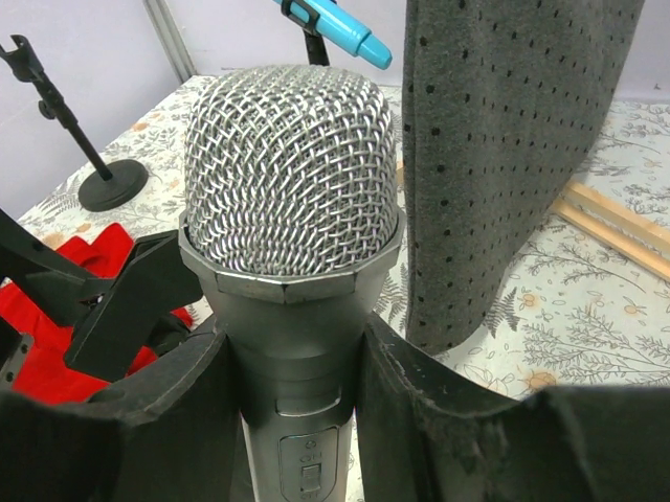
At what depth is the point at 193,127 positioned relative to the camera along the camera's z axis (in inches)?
3.37

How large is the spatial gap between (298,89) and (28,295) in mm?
258

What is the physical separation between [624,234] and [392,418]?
0.44 metres

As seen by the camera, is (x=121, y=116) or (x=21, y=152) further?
(x=121, y=116)

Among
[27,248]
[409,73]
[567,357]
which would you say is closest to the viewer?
[409,73]

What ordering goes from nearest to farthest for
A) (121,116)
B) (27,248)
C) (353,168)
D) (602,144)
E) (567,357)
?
(353,168) < (27,248) < (567,357) < (602,144) < (121,116)

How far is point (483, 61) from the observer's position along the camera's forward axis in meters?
0.23

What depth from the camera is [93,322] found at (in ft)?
0.61

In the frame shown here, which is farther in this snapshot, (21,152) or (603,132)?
(21,152)

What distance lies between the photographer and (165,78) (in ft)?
3.03

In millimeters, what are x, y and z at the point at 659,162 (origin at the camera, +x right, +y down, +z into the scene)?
(348, -95, 514)

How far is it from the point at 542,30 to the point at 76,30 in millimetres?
779

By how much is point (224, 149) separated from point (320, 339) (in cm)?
4.6

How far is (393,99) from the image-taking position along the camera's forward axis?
71.2 centimetres

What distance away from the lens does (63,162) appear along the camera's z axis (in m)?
0.77

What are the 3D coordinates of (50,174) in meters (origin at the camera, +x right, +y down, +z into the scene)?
(-0.502, -0.136, 0.758)

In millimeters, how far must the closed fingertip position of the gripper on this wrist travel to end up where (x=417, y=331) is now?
194

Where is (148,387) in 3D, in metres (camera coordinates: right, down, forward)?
(-0.033, 0.024, 0.077)

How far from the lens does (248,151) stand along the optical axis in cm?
8.2

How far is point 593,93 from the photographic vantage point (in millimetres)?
364

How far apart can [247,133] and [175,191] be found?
2.014 feet

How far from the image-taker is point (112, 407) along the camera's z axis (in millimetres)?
64

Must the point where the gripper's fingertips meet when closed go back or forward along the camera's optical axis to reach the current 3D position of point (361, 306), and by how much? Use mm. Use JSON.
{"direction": "back", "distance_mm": 48}

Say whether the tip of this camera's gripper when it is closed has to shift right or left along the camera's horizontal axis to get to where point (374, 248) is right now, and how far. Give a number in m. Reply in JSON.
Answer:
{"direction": "right", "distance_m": 0.021}

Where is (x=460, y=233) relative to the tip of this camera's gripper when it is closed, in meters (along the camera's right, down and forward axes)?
(0.086, -0.030, 0.126)

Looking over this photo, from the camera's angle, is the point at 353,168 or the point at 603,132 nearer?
the point at 353,168
